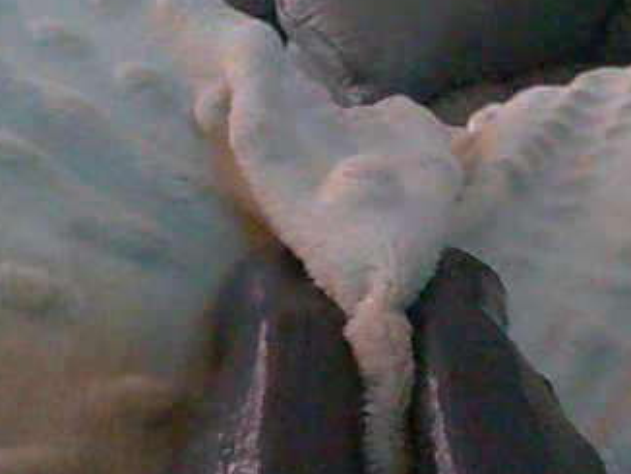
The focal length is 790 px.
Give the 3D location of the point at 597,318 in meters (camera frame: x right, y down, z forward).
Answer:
(0.039, 0.011, 0.110)

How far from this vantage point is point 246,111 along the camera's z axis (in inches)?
4.02

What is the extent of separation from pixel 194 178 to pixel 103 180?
0.47 inches

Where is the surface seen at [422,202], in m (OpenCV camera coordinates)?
(0.013, -0.004, 0.093)

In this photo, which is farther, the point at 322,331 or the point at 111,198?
the point at 111,198

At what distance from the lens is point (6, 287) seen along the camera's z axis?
0.082m

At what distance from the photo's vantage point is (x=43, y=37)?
0.392ft

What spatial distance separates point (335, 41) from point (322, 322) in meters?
0.844

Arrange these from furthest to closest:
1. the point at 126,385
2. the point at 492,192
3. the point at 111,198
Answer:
the point at 492,192
the point at 111,198
the point at 126,385

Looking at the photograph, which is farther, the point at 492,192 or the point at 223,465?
the point at 492,192

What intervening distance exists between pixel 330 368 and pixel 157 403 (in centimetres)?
2.4

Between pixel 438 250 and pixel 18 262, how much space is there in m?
0.046

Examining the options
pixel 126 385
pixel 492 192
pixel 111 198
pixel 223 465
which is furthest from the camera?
pixel 492 192

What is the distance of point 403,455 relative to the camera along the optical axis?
0.065 metres

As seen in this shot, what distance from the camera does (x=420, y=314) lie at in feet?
0.250

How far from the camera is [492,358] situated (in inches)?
2.70

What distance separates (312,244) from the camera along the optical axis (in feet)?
0.269

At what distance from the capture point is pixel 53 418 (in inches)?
2.94

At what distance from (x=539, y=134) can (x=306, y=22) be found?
79.5cm

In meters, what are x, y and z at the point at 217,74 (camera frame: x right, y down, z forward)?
(-0.014, -0.024, 0.115)

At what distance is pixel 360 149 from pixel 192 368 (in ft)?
0.123

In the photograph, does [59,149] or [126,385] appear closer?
[126,385]

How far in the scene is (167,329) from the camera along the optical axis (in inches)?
3.52
